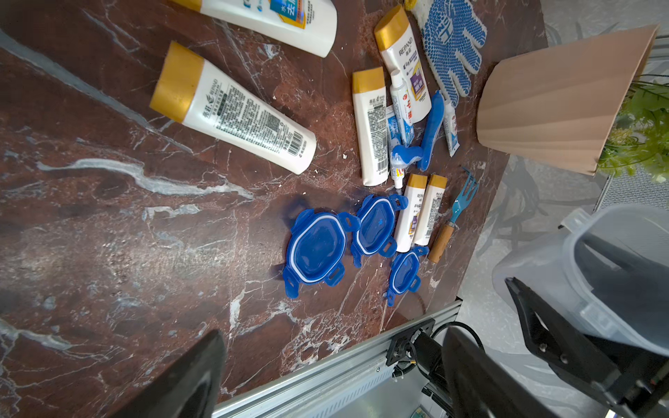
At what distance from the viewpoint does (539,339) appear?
0.701 feet

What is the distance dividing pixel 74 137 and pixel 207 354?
0.149 m

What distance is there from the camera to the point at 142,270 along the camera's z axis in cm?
17.9

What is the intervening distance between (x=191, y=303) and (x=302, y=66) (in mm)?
225

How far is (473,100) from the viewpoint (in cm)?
43.5

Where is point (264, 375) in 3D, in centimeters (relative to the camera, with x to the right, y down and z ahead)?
(-8.6, 19.9, 29.6)

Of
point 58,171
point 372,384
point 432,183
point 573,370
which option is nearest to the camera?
point 58,171

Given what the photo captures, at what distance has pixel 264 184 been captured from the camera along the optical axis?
0.222 m

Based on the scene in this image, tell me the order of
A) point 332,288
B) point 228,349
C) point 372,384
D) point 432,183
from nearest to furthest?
point 228,349 → point 332,288 → point 432,183 → point 372,384

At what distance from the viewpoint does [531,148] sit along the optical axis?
0.406 metres

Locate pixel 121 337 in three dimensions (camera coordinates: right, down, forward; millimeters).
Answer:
(-165, 95, 183)

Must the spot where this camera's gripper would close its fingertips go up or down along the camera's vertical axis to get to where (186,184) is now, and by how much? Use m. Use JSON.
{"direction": "up", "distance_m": 0.068}

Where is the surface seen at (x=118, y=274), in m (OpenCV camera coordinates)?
(-0.156, 0.045, 0.170)

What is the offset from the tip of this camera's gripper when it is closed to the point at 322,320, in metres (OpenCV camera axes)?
(-0.015, 0.102, 0.244)

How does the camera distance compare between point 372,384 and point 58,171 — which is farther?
point 372,384

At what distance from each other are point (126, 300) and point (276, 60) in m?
0.213

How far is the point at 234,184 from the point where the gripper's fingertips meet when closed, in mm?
155

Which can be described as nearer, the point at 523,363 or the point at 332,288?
the point at 332,288

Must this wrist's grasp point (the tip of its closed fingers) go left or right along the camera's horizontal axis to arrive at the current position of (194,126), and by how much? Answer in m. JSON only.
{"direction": "left", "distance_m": 0.094}

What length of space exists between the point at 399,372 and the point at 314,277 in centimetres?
47.3

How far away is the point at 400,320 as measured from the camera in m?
0.519

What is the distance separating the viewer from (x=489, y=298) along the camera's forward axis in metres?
0.747

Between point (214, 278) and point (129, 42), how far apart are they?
17.3 cm

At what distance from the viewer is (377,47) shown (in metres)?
0.260

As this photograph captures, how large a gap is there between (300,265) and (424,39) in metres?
0.305

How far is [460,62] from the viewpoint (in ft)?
1.179

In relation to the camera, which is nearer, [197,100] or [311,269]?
[197,100]
